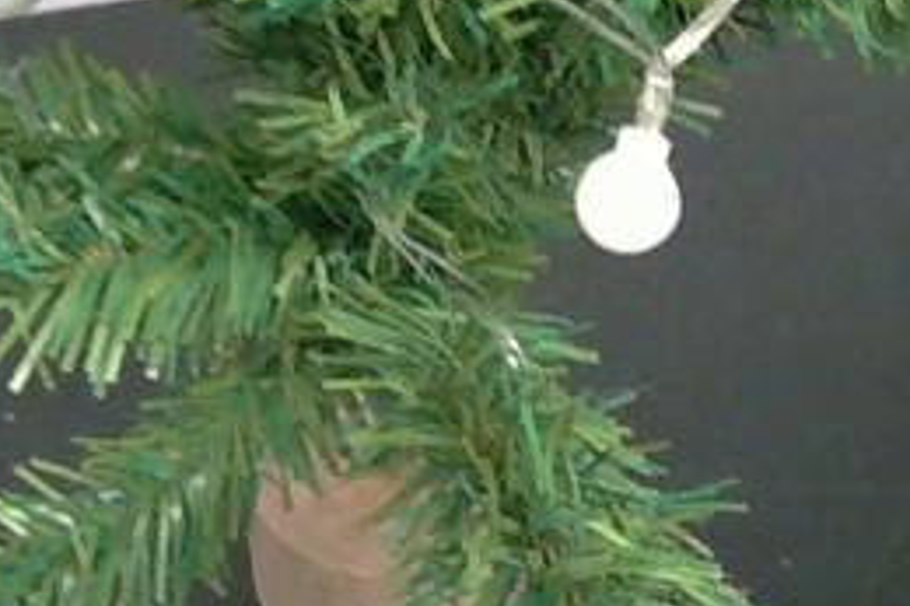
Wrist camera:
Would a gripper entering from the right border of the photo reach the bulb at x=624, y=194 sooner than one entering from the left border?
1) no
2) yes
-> 2
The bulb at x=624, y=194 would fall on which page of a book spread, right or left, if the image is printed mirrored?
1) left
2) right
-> 1
